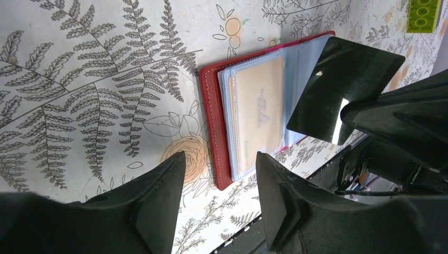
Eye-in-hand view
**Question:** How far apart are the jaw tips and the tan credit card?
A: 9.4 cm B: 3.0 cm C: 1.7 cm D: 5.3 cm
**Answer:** D: 5.3 cm

